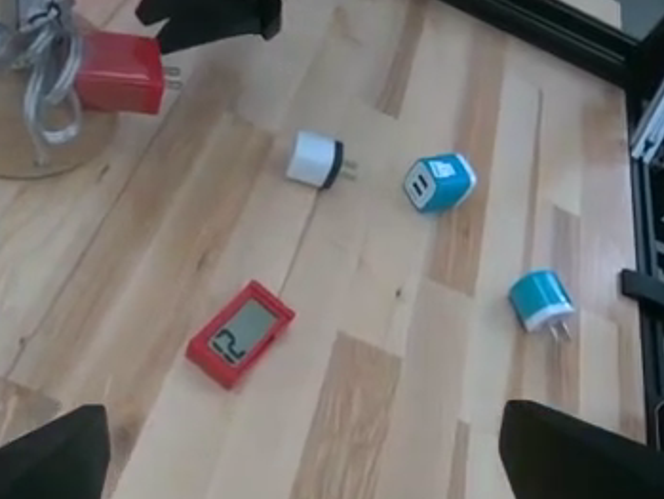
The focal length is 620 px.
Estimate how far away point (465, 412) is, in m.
0.398
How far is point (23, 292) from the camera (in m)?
0.354
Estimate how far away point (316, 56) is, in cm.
54.4
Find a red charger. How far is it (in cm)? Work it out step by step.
Location: (120, 80)
Edge pixels: (117, 112), (126, 34)
Apparent span = √((126 - 117)² + (112 - 34)²) = 79 px
Physical span ≈ 5.1 cm
Depth = focal length × physical span / apparent span = 620 × 5.1 / 79 = 40.0 cm
